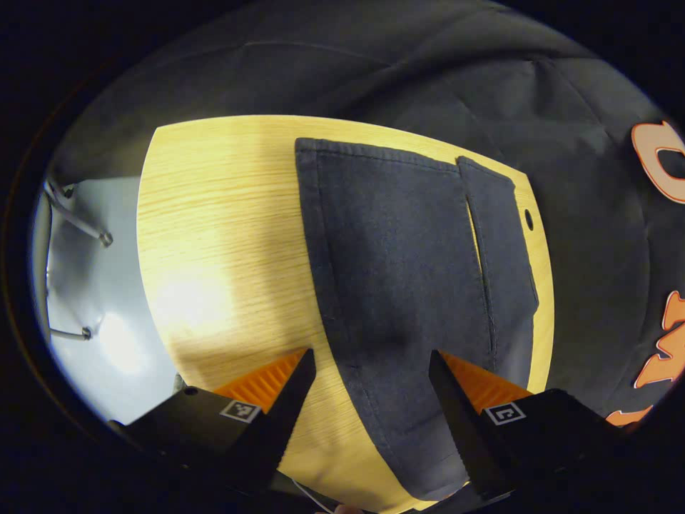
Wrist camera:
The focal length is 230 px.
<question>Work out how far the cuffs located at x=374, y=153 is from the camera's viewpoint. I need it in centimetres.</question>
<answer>~20.3 cm</answer>
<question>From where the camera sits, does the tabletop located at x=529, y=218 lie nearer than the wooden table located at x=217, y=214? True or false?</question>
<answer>false</answer>
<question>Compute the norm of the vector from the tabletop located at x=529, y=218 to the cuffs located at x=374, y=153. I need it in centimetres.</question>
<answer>~50.4 cm</answer>
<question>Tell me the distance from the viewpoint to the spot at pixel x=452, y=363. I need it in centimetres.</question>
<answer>~11.5 cm</answer>
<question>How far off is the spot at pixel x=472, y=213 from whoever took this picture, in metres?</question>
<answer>~0.274 m</answer>
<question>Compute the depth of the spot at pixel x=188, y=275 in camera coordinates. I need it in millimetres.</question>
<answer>~122 mm</answer>
